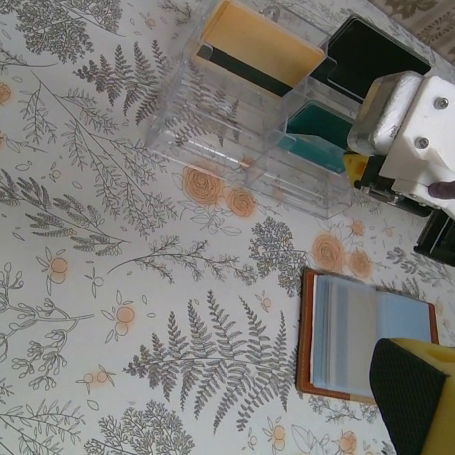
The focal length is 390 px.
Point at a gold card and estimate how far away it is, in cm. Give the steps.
Position in the image: (260, 48)
Opposite edges: (245, 79), (273, 22)
Apparent span = √((273 − 245)² + (79 − 22)²) = 64 px
True span ≈ 4.8 cm
Depth = focal length × true span / apparent span = 390 × 4.8 / 64 = 29.2 cm
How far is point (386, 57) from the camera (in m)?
0.31
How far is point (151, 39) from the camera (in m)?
0.35
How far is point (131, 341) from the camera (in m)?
0.27
